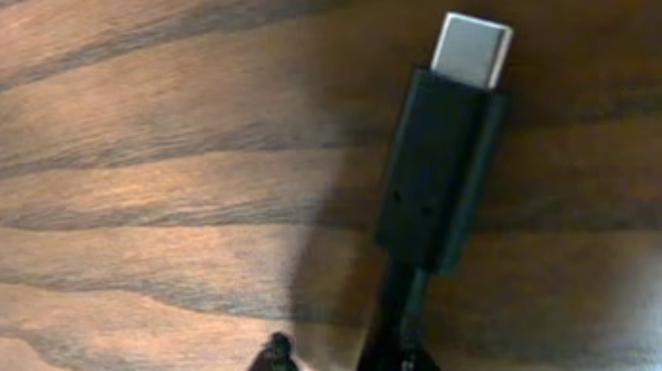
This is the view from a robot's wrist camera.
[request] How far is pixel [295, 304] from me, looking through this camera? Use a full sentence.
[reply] Looking through the camera, pixel [295, 304] is about 0.100 metres away.
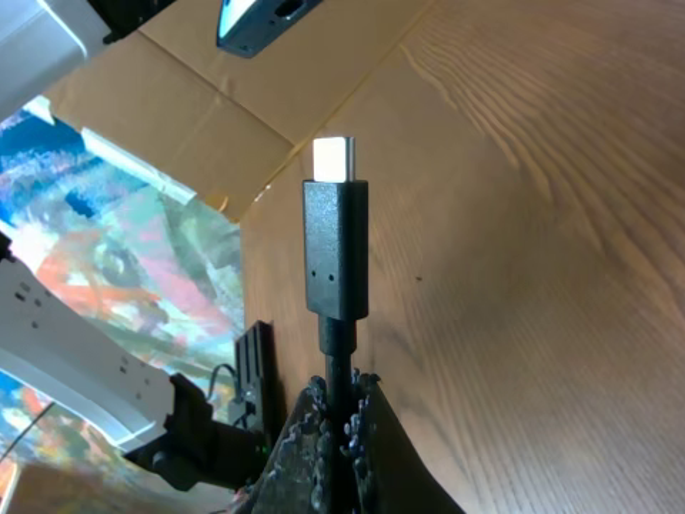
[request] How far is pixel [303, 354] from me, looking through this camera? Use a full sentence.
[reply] Looking through the camera, pixel [303, 354] is about 0.583 metres away.
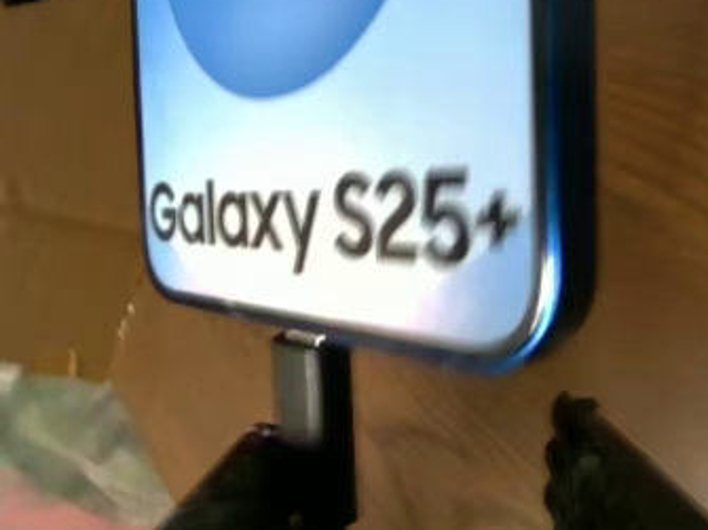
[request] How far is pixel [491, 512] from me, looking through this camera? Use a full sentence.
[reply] Looking through the camera, pixel [491, 512] is about 0.421 metres away.
